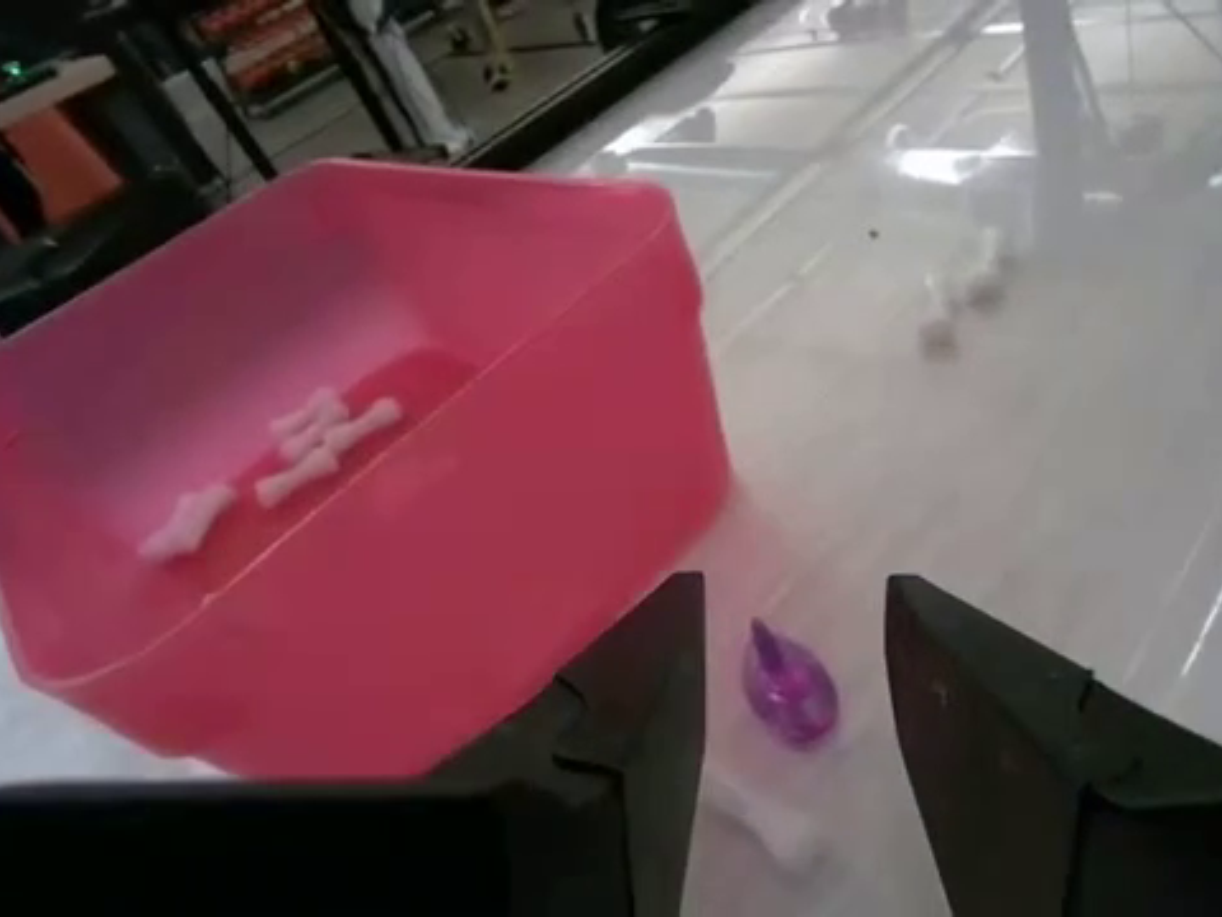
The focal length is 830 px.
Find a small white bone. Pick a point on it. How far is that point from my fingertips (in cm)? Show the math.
Where the fingertips would meet: at (799, 610), depth ~ 11.0 cm
Small white bone: at (174, 538), depth ~ 23.7 cm
Ahead = object depth - fingertip depth = 23.7 - 11.0 = 12.7 cm
Right of the fingertips ~ -16.9 cm
Down from the fingertips ~ 0.2 cm
Straight-line distance = sqrt(ahead**2 + right**2 + down**2) = sqrt(12.7**2 + (-16.9)**2 + 0.2**2) = 21.1 cm
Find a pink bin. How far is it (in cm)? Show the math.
Location: (316, 650)
Edge pixels: (21, 672), (693, 269)
Size in the image = sqrt((693 - 21)**2 + (672 - 269)**2) = 784 px
Real size ~ 11.7 cm
Distance from the camera = focal length * real size / size in the image = 830 * 11.7 / 784 = 12.4 cm
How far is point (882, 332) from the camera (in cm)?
21.8
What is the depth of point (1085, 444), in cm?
16.8
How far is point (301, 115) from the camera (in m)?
3.961
